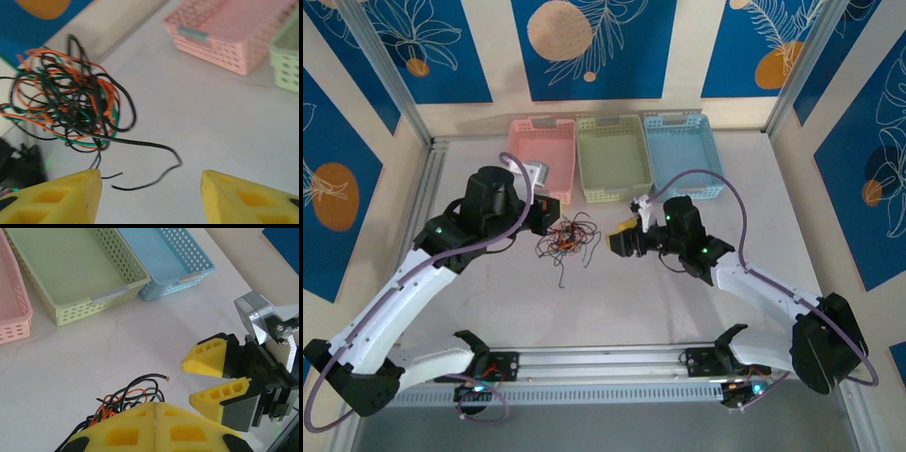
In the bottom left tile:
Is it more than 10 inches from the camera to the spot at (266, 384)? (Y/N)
N
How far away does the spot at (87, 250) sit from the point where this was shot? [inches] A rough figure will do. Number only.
21
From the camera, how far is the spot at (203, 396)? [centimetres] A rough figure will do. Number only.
22
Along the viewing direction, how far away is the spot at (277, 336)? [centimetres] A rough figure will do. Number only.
19
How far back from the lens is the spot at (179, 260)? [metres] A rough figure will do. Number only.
0.63
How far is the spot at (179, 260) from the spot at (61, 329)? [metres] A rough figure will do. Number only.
0.40
